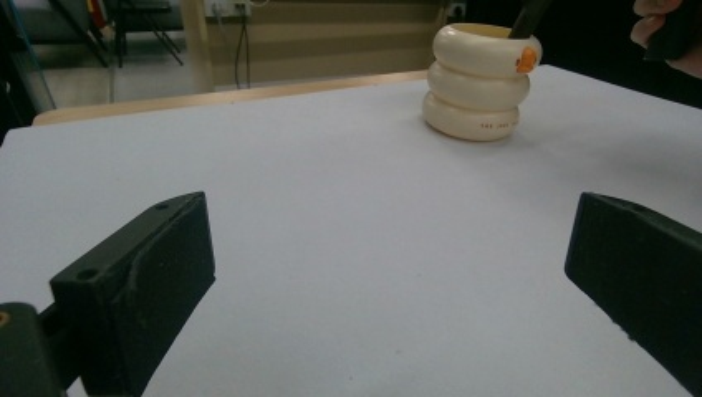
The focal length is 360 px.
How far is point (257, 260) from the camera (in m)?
0.21
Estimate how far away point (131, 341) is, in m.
0.06
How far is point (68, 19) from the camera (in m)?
2.54
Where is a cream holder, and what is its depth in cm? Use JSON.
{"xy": [476, 78], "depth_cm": 33.6}
